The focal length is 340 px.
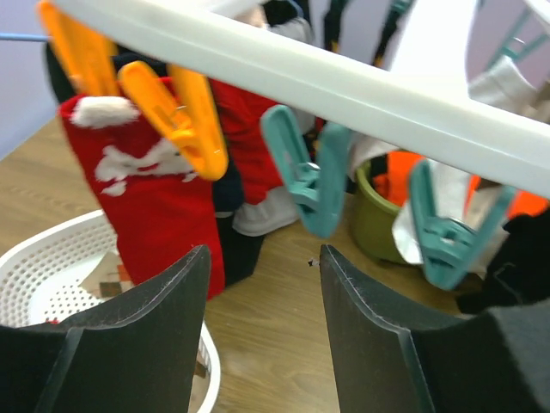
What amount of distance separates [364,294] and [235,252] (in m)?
0.477

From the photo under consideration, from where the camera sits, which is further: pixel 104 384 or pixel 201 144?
pixel 201 144

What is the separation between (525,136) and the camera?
88mm

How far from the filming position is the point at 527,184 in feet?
0.309

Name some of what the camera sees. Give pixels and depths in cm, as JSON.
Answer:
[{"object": "olive-green container", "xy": [374, 215], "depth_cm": 47.5}, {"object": "teal clip", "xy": [309, 176], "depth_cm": 13.8}, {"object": "orange clip", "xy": [176, 120], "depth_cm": 14.6}]

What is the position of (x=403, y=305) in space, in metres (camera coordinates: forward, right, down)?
(0.082, 0.031, 0.024)

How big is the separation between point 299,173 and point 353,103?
0.156 ft

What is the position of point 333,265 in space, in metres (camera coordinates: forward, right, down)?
(0.119, 0.020, 0.020)

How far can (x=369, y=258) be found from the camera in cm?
56.7

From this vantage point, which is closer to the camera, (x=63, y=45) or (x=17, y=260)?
(x=63, y=45)

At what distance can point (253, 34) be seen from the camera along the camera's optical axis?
0.098m

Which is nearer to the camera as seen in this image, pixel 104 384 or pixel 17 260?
pixel 104 384

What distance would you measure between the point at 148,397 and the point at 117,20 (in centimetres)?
11.3

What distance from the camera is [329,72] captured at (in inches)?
3.76

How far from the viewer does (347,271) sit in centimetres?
11.0

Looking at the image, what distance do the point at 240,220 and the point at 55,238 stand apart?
28.2 cm

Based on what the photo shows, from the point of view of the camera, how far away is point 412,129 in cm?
9.6

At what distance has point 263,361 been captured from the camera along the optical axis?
18.55 inches
